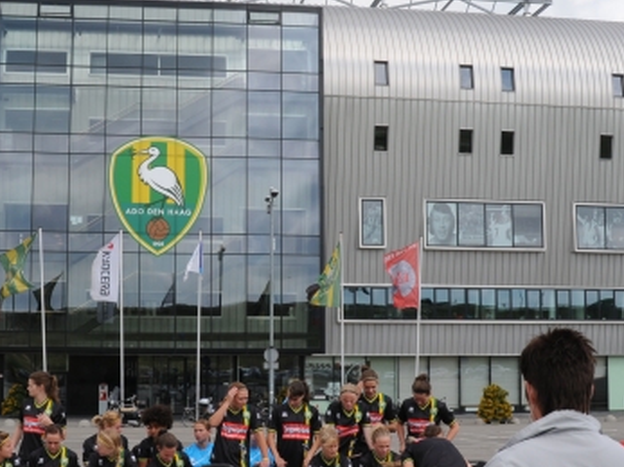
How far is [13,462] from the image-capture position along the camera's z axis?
11832 millimetres

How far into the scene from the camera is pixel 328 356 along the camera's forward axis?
50.8 m

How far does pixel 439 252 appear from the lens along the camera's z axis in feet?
169

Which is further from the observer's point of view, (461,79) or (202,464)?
(461,79)

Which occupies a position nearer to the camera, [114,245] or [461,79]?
[114,245]

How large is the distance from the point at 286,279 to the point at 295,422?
36254 millimetres

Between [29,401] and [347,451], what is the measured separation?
357 centimetres

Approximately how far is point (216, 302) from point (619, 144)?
766 inches

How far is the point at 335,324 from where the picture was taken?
50.7 metres

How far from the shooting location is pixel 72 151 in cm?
4845

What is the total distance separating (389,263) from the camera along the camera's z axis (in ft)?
134

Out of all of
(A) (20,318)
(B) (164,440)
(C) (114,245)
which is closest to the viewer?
(B) (164,440)

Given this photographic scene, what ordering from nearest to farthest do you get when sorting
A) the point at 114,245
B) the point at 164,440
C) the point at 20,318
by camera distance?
the point at 164,440, the point at 114,245, the point at 20,318

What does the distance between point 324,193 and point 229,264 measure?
523 centimetres

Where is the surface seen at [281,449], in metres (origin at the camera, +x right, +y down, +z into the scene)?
(-0.35, 2.45, 13.22)

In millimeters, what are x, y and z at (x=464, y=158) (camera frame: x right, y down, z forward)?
(6638, -3250, 51617)

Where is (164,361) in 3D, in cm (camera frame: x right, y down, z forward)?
(-626, 545, 4940)

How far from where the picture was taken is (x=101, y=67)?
49.1 m

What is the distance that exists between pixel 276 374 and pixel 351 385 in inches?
1482

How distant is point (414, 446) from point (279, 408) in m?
2.98

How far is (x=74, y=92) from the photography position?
4873cm

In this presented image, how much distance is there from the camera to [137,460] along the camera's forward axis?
12054mm
